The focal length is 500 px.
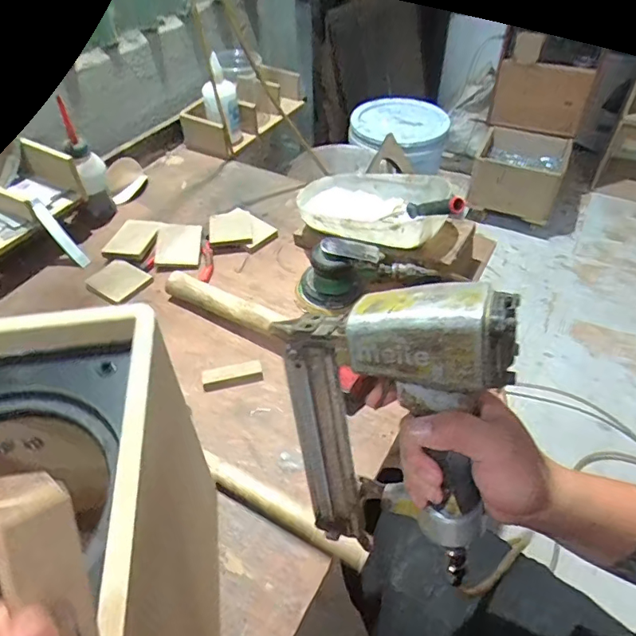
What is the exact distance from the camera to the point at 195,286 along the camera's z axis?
2.438 feet

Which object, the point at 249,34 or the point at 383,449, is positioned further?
the point at 249,34

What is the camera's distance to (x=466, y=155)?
5.949 feet

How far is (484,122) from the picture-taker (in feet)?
5.815

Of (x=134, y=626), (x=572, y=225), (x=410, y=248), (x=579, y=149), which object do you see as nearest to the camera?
(x=134, y=626)

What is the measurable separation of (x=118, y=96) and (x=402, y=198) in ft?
2.019

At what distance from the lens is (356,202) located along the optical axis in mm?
835

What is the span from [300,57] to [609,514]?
1.216 m

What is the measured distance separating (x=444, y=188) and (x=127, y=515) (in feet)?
2.251

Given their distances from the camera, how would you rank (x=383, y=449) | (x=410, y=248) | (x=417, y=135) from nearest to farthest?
1. (x=383, y=449)
2. (x=410, y=248)
3. (x=417, y=135)

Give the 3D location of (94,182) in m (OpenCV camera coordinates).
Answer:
(-0.379, -0.229, 0.840)

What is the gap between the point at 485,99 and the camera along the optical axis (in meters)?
1.712

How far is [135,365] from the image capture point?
0.326 metres

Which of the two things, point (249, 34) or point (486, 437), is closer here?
point (486, 437)

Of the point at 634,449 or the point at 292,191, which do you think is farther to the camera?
the point at 634,449

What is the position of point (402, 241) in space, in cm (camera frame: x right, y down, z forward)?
(12.5, -11.5, 73.7)

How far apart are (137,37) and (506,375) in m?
1.005

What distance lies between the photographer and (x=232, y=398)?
0.652 meters

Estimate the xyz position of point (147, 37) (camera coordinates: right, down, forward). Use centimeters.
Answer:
(-34.2, -56.2, 99.1)

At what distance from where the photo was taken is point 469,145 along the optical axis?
179.9 cm

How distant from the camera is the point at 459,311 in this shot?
290mm

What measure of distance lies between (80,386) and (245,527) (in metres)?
0.286

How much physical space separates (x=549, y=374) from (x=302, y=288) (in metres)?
0.845
